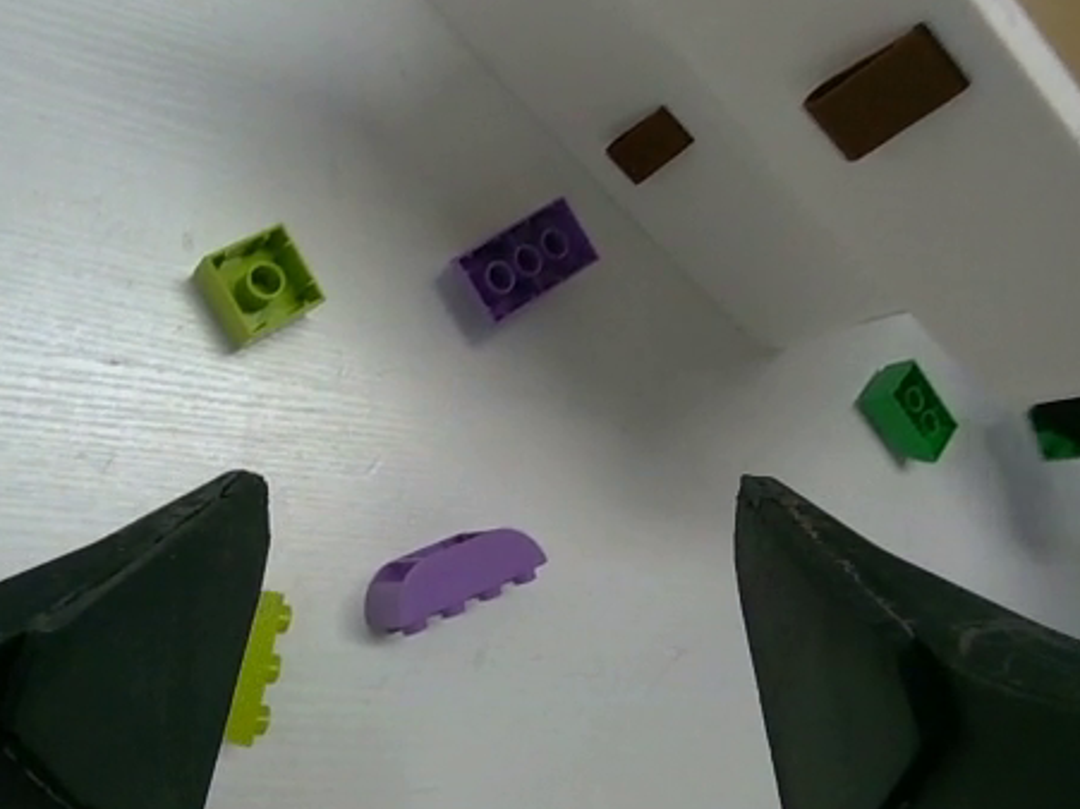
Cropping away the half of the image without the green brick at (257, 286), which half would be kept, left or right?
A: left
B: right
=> A
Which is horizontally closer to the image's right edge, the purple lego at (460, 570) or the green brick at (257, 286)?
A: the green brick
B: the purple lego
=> B
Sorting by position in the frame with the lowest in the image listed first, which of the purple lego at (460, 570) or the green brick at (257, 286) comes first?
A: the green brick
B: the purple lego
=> B
